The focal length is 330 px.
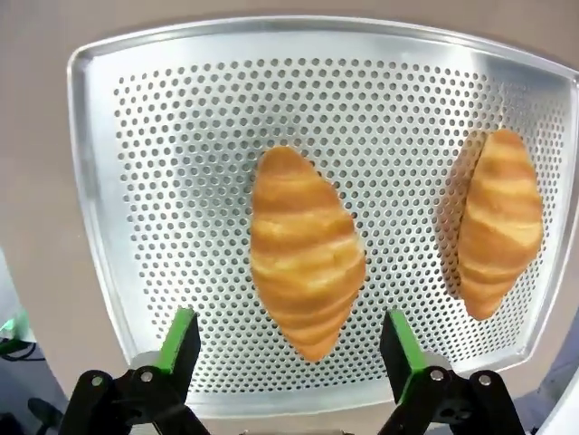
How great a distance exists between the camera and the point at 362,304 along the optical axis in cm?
23.7

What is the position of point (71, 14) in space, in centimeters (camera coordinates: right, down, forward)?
(-14.8, -14.2, 15.2)

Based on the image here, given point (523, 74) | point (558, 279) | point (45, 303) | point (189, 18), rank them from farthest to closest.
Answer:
1. point (558, 279)
2. point (45, 303)
3. point (523, 74)
4. point (189, 18)

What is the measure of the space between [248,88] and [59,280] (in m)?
0.207

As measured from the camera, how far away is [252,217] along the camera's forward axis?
0.593ft

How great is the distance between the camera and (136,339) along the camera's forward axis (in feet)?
0.766

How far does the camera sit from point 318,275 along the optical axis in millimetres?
172

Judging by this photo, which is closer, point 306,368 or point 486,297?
point 486,297

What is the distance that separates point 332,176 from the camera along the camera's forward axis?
8.04 inches

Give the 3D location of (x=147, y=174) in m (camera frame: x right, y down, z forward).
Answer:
(-0.091, -0.032, 0.193)

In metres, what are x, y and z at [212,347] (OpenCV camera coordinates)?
(-0.061, 0.096, 0.240)

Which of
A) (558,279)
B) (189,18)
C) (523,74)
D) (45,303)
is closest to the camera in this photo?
(189,18)

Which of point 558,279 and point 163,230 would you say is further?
point 558,279

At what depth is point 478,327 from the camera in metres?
0.259

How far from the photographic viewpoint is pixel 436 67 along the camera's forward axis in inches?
7.23

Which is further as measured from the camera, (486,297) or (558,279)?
(558,279)

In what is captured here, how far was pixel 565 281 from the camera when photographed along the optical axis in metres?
0.260

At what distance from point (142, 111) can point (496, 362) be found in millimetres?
390

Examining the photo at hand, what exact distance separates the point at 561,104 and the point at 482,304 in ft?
0.600

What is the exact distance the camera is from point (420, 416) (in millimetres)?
70

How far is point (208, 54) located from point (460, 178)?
18.5cm

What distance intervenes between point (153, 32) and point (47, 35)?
0.297 ft

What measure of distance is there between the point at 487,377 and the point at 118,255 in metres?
0.224
